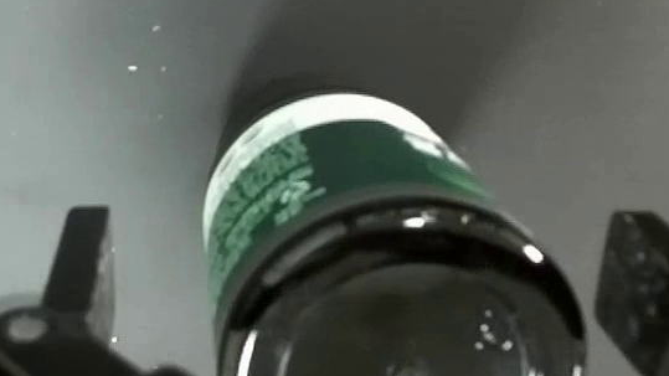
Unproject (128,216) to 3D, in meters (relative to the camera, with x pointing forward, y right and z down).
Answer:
(0.263, -0.061, 0.009)

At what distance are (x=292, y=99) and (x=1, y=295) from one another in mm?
105

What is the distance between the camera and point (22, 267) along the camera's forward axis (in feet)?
0.86

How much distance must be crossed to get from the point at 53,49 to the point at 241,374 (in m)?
0.13

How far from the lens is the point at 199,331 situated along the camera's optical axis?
0.28 meters

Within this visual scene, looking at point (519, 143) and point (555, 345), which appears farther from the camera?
point (519, 143)

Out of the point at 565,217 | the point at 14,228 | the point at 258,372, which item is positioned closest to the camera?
the point at 258,372

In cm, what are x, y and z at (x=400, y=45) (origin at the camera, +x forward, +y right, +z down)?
(26.1, 1.8, -4.0)

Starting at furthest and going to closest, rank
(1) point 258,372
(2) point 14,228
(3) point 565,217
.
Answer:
(3) point 565,217 > (2) point 14,228 > (1) point 258,372

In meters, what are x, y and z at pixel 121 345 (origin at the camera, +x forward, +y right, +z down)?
(0.278, -0.066, 0.049)

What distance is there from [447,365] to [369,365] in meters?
0.01

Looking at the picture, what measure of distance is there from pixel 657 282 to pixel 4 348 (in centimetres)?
9.9

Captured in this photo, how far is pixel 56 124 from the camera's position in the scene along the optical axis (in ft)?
0.82

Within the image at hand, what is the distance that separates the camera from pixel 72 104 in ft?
0.82

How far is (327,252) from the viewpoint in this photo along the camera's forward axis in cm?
14.9

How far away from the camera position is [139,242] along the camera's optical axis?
26.7 centimetres

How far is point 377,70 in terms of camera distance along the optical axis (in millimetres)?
263

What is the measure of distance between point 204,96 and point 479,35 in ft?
0.26

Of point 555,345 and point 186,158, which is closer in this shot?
point 555,345

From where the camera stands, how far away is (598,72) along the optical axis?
10.81 inches

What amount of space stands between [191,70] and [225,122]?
0.72 inches

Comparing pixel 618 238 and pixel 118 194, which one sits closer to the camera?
pixel 618 238

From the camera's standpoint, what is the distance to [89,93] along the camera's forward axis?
24.9 centimetres
